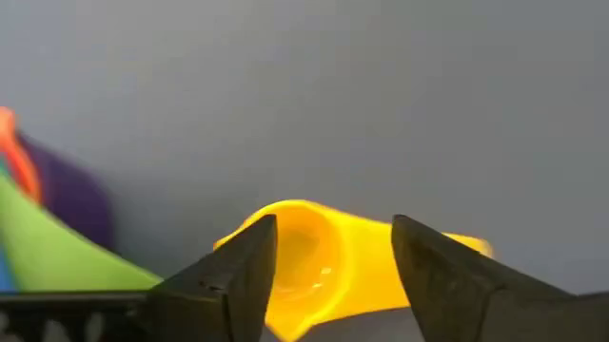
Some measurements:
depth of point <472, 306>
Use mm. About 62 millimeters
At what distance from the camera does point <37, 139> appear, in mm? About 164 millimeters
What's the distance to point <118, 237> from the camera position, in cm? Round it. About 15 centimeters
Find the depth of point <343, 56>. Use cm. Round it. About 19 centimeters
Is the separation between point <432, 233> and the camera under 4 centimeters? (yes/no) No
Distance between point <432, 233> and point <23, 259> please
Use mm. About 118 millimeters
